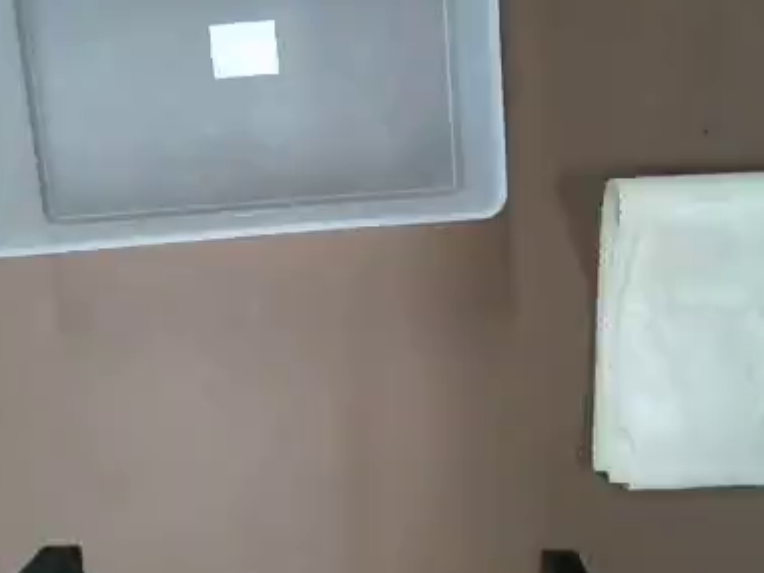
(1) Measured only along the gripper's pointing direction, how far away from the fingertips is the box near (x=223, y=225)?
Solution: 33.8 cm
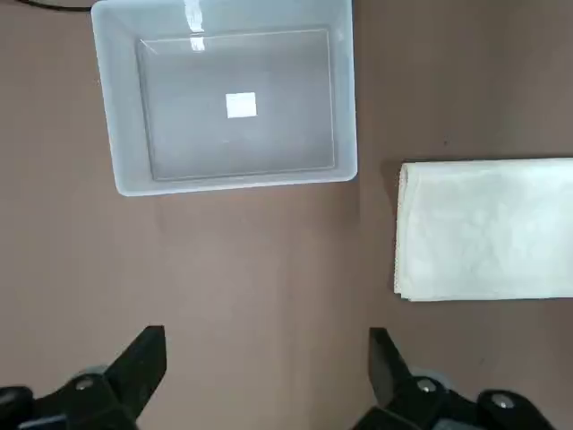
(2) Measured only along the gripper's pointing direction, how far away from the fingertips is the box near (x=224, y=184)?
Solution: 33.0 cm
